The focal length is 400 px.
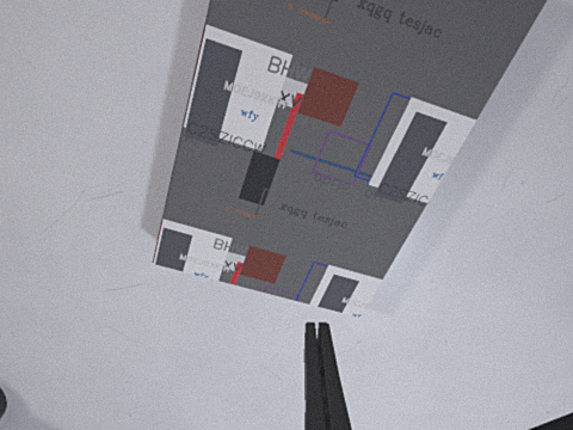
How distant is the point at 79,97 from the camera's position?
0.701 ft

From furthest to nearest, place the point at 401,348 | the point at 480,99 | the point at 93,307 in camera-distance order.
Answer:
the point at 401,348 > the point at 93,307 > the point at 480,99

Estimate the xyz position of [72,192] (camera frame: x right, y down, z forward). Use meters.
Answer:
(-0.130, -0.013, 0.242)

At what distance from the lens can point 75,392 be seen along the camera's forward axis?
0.334 m

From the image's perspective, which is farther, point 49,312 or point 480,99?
point 49,312

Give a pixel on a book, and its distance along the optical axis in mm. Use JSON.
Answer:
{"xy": [326, 136], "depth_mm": 205}

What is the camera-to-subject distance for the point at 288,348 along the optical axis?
31.0cm

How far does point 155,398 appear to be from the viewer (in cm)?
33.9

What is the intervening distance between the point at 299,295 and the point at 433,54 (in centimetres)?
15.5

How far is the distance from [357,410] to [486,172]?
0.228 m

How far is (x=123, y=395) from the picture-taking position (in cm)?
33.7

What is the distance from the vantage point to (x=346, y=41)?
18.3 cm

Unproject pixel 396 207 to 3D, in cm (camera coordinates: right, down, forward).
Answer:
(6.1, -0.4, 22.6)

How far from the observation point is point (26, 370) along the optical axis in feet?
1.051

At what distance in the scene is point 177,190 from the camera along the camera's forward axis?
8.60 inches

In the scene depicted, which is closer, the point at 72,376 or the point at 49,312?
the point at 49,312

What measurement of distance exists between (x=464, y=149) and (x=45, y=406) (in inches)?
15.19

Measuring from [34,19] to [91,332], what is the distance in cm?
21.4
